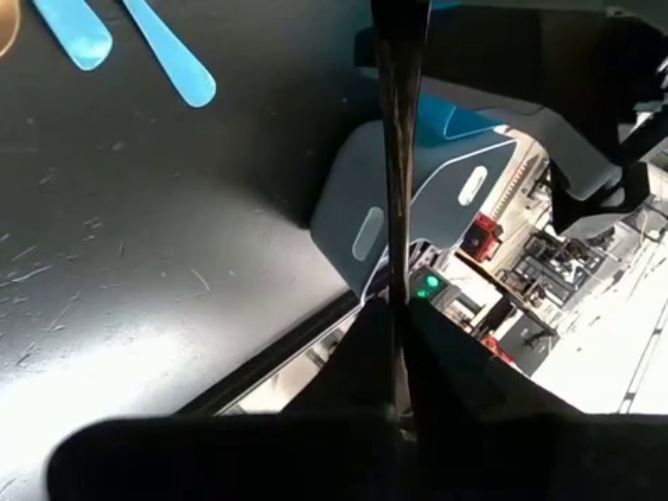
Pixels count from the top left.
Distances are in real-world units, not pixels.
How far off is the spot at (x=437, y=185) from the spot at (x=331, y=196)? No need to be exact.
19 cm
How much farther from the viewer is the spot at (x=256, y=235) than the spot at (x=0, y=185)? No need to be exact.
17 cm
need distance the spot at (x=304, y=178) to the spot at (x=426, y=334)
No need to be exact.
28 cm
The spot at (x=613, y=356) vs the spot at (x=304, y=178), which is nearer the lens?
The spot at (x=304, y=178)
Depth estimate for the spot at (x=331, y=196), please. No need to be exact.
35 cm
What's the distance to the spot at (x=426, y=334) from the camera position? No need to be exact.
8 cm
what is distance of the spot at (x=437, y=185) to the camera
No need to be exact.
50 cm
